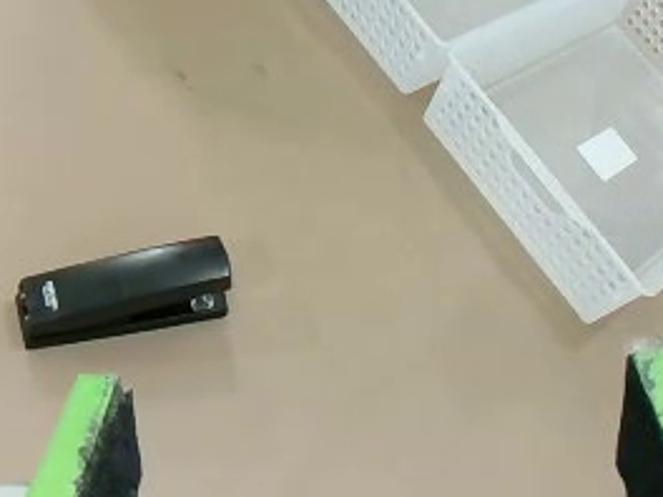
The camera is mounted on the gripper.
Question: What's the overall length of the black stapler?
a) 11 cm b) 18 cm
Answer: a

